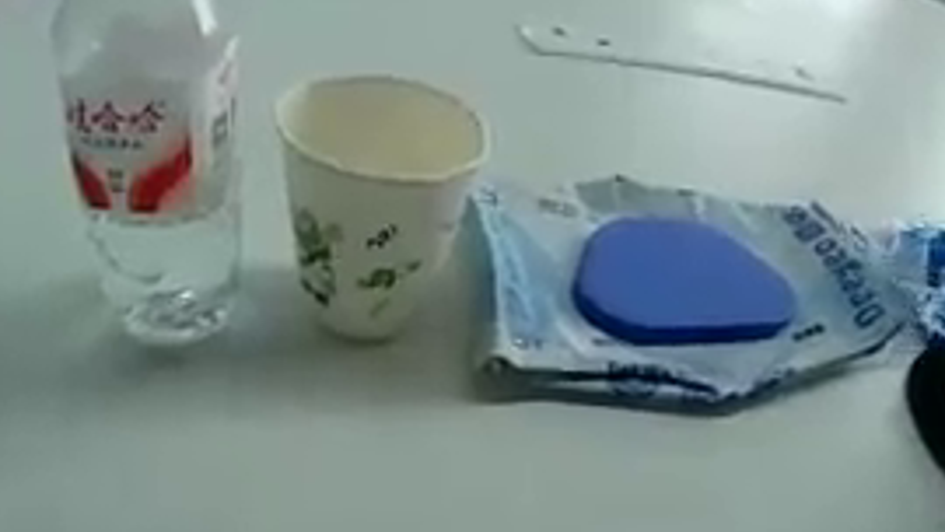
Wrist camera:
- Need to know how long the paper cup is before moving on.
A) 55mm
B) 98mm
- B)
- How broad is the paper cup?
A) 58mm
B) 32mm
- A)
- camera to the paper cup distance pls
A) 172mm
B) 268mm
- B)
